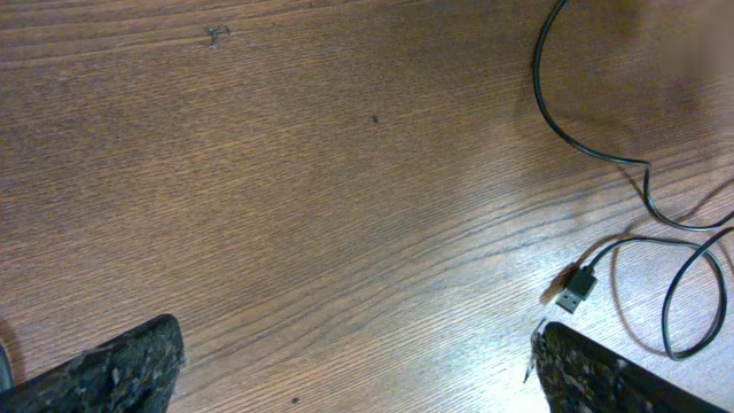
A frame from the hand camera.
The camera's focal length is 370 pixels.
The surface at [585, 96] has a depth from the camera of 25.4 cm.
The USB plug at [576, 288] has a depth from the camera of 24.1 cm.
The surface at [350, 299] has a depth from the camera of 20.7 cm.
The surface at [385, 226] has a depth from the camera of 21.3 cm.
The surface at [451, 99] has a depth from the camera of 22.4 cm.
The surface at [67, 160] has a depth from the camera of 16.8 cm.
